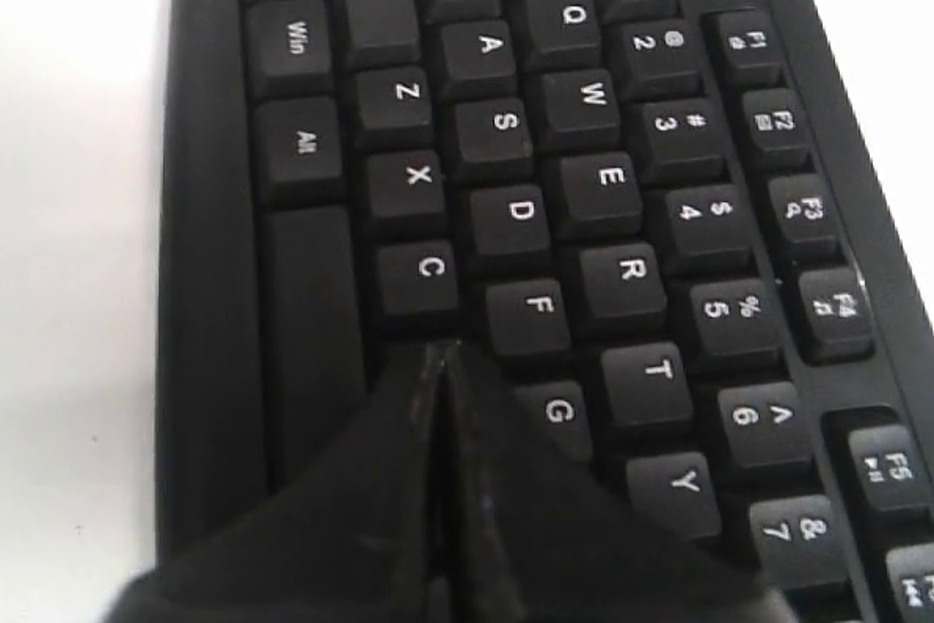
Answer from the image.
lateral gap from the gripper to the keyboard at (525, 209)	Right 1.7 centimeters
tool tip to the keyboard at (525, 209) along axis	4.0 centimeters
Wrist camera up/down from the tool axis toward the keyboard at (525, 209)	Up
